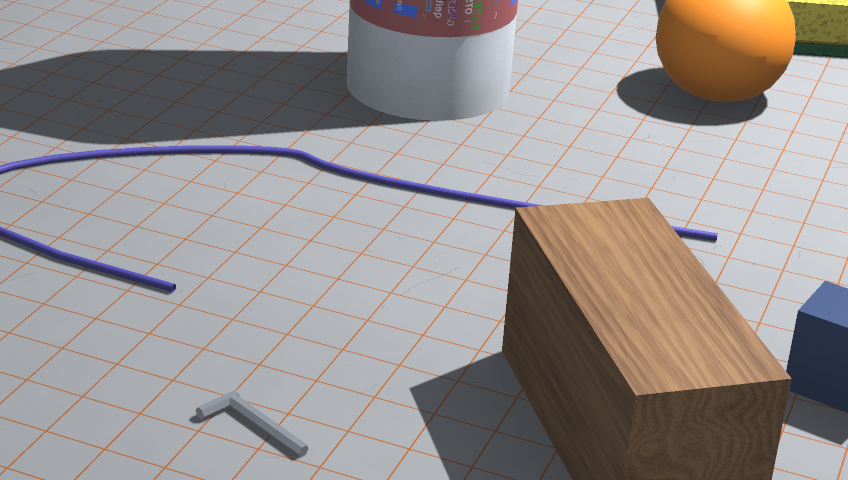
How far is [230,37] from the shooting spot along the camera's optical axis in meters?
0.818

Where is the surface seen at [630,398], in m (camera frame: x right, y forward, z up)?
(0.058, 0.471, -0.044)

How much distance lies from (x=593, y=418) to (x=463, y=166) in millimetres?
228

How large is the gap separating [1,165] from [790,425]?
1.084ft

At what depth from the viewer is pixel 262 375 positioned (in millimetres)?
566

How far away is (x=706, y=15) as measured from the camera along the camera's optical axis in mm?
750

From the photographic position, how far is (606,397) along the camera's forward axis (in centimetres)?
49.0

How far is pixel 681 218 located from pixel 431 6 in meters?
0.143

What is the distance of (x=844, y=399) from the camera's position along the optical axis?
22.25 inches

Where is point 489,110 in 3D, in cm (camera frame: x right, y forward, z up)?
(3.0, 76.0, 5.9)

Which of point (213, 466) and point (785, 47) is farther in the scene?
point (785, 47)

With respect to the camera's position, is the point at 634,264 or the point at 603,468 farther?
the point at 634,264

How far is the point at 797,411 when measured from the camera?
56.6 cm

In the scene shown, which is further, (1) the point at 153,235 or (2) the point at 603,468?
(1) the point at 153,235

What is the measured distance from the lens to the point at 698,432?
48.0cm

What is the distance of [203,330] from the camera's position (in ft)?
1.929

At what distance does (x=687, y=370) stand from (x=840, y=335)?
0.099 metres

